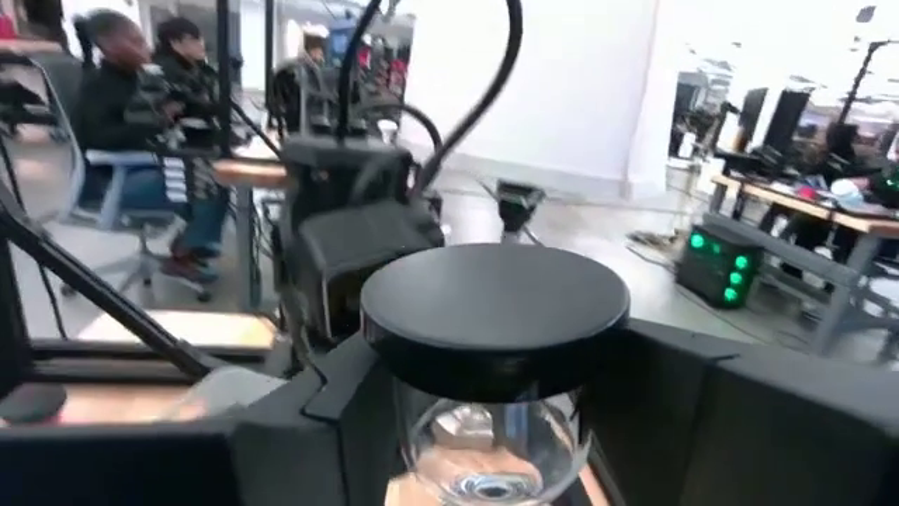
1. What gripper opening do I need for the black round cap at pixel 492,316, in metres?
0.045
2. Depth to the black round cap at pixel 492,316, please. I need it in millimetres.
77
